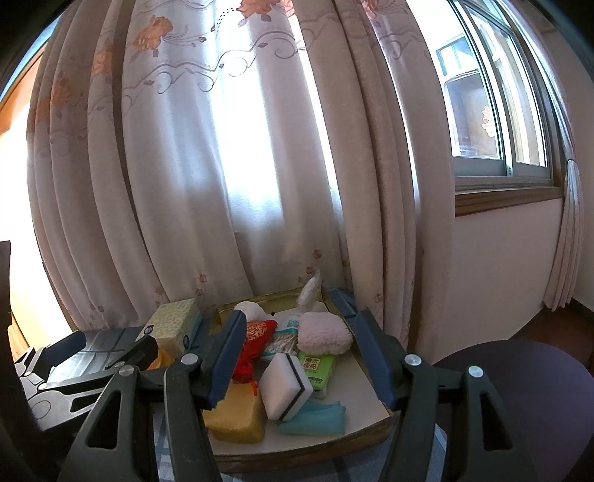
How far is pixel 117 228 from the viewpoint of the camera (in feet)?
1.113

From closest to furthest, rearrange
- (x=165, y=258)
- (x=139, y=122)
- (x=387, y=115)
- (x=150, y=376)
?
(x=150, y=376), (x=387, y=115), (x=139, y=122), (x=165, y=258)

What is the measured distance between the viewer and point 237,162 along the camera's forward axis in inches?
14.09

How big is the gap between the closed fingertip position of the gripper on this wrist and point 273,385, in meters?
0.112

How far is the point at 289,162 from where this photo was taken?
353mm

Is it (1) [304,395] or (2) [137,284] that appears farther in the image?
(2) [137,284]

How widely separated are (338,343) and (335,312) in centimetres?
8.6

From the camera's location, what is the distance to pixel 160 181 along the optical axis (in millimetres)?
332

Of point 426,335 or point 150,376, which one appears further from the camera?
point 426,335

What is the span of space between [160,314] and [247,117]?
377mm

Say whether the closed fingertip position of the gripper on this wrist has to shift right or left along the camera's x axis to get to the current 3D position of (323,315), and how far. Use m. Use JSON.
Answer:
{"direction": "right", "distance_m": 0.033}

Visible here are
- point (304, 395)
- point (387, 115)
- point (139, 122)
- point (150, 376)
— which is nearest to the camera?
point (150, 376)

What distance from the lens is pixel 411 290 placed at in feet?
1.184

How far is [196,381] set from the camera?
0.217 ft

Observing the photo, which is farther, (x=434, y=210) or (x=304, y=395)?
(x=434, y=210)

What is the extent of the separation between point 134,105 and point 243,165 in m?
0.243

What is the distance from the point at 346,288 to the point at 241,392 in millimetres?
308

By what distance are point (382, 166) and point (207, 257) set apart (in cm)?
32.5

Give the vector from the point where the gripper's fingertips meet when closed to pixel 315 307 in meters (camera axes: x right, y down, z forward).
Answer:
(0.030, 0.055, 0.252)

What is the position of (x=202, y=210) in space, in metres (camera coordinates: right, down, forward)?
(-0.159, -0.073, 0.363)

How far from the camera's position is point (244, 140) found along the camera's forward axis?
346mm

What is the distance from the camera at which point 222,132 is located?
13.33 inches

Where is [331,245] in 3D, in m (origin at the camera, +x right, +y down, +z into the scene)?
(0.064, -0.016, 0.423)

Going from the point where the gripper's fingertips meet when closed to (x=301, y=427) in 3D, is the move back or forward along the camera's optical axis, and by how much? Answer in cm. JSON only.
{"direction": "forward", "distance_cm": 4.0}

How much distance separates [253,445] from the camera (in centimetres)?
16.3

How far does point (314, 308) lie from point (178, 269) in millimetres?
263

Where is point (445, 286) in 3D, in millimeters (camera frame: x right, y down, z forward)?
(291, 63, 380)
